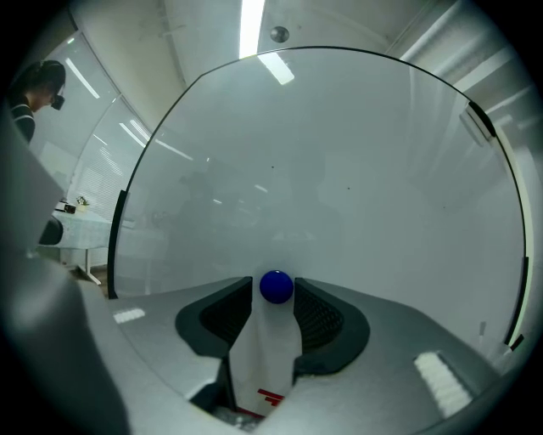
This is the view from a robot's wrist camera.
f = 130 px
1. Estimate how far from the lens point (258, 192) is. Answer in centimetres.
14.0cm, roughly.
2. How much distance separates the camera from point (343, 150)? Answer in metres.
0.126m or so.
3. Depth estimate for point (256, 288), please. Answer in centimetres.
I'd estimate 12.5cm.
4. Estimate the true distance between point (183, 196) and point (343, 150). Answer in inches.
It comes to 8.8in.
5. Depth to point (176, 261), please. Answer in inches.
Looks like 5.9in.
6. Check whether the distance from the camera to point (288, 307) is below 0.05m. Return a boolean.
False
